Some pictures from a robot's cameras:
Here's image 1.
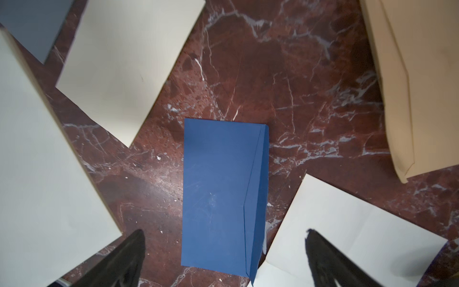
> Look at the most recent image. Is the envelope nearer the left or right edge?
right
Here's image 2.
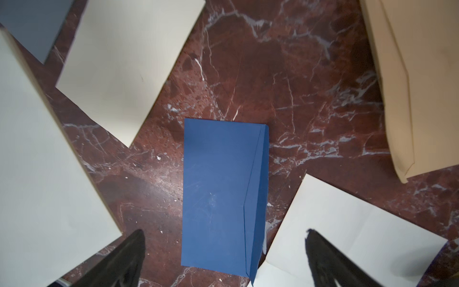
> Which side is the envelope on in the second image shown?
right
